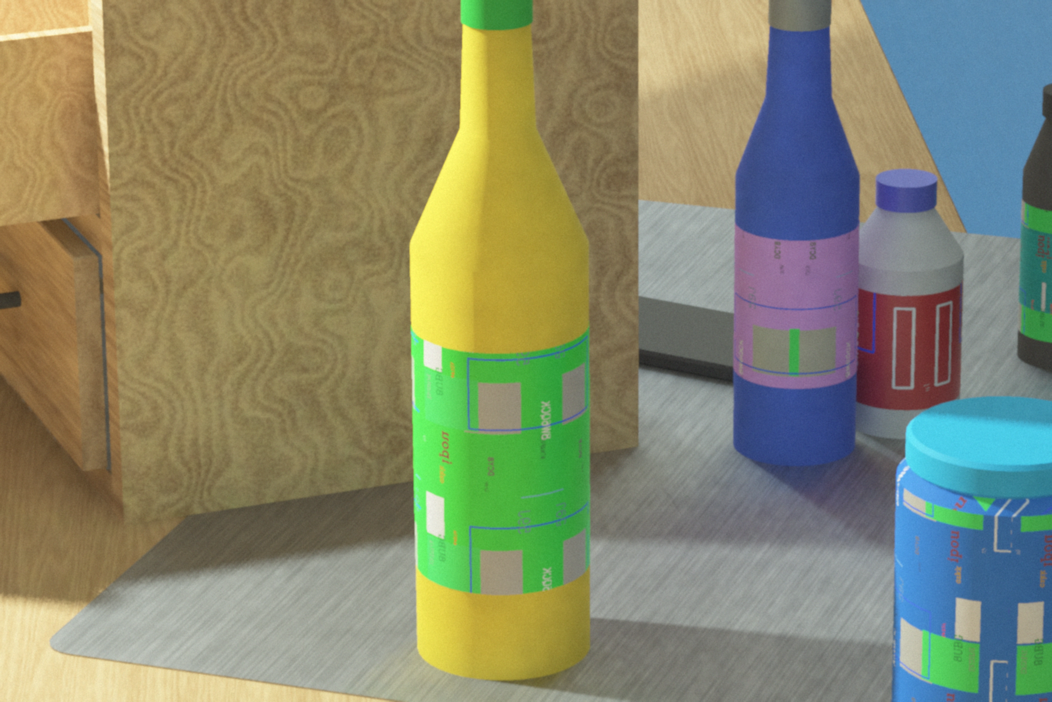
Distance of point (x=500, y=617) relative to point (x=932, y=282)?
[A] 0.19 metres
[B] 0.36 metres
B
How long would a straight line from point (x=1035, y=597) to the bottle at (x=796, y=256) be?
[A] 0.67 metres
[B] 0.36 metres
B
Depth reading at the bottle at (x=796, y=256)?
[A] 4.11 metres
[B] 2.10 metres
B
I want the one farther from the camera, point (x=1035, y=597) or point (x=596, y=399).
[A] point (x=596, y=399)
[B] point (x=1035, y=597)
A
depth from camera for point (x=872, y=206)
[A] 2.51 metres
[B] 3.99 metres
A
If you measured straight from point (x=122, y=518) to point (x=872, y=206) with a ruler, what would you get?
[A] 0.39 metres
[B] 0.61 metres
B
